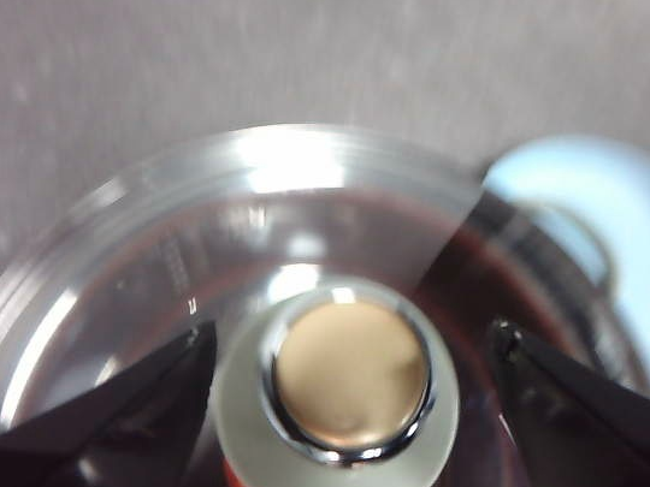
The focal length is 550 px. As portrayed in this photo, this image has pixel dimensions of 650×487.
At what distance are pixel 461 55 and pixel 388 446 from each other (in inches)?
15.69

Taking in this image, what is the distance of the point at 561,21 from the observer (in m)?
0.486

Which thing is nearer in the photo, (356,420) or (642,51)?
(356,420)

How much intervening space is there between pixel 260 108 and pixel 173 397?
332 mm

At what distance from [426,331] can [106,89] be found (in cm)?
34.9

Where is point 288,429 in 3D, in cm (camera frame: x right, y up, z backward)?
(-0.9, -4.4, -13.1)

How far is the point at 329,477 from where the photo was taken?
14.6 cm

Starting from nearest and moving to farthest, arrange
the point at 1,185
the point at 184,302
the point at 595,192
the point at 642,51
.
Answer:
the point at 184,302
the point at 1,185
the point at 595,192
the point at 642,51

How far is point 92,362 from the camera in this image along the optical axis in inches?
8.54

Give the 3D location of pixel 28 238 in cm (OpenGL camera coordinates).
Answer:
(-18.4, 0.3, -35.3)

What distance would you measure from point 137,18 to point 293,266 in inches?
11.85

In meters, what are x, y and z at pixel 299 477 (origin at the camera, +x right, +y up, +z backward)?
(-0.007, -0.061, -0.145)

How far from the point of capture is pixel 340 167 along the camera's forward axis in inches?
9.42

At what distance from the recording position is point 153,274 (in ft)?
0.750

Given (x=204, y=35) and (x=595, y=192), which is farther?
(x=204, y=35)

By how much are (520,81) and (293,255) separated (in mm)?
298

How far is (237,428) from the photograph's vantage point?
15.2 cm

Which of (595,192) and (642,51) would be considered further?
(642,51)

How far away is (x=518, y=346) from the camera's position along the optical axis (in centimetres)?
11.3

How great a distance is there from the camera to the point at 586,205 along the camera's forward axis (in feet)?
1.288

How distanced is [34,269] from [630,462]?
7.81 inches

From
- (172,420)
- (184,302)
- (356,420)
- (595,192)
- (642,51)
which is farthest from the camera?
(642,51)

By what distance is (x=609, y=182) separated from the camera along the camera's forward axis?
0.400m
